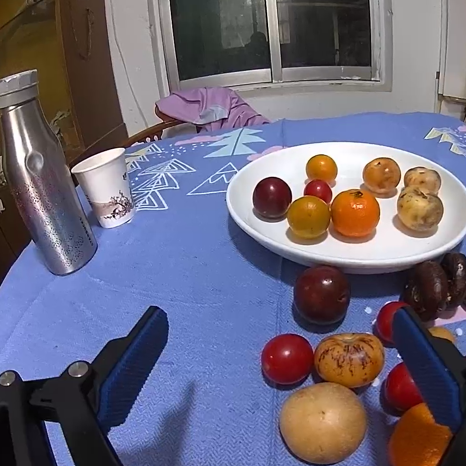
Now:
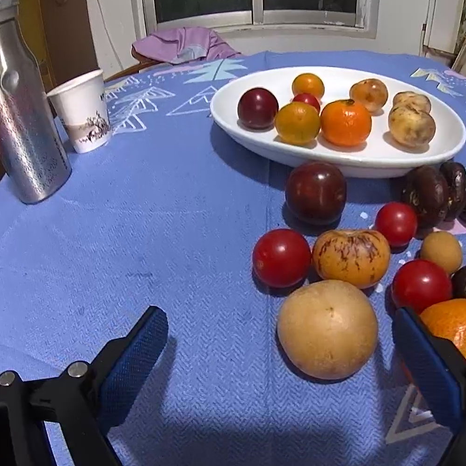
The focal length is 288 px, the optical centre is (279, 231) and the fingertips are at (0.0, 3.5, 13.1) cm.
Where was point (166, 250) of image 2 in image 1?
[185, 341]
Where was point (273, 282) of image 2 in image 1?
[278, 380]
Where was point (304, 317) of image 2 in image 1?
[300, 419]
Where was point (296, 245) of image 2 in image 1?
[300, 349]
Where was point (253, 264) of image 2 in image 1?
[262, 363]
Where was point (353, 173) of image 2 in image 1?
[358, 271]
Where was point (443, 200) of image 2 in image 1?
[441, 297]
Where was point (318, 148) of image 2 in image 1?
[328, 240]
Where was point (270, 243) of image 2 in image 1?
[277, 347]
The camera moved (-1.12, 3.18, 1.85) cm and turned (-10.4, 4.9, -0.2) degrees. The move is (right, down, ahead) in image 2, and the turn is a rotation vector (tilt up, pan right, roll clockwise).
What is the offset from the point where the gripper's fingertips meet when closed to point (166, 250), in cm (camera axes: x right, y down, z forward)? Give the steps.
In image 1: (185, 341)
Lens distortion: too large to triangulate
Estimated depth ~ 17.2 cm
Right of the camera ~ -7.1 cm
Down from the camera ~ 1.2 cm
Offset = (right, down, depth) - fingertips = (-7.1, 1.2, 17.2) - (0.0, 3.5, 13.1) = (-7.1, -2.3, 4.1) cm
Is that point where the fingertips would close? no
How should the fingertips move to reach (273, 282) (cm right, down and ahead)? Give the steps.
In image 1: (278, 380)
Lens distortion: too large to triangulate
Estimated depth ~ 14.3 cm
Right of the camera = (x - centre x) * depth / focal length = (273 - 279) * 14.3 / 288 = -0.3 cm
Down from the camera = (y - centre y) * depth / focal length = (282 - 231) * 14.3 / 288 = 2.5 cm
Offset = (right, down, depth) - fingertips = (-0.3, 2.5, 14.3) - (0.0, 3.5, 13.1) = (-0.3, -1.0, 1.2) cm
Is that point where the fingertips would close? maybe
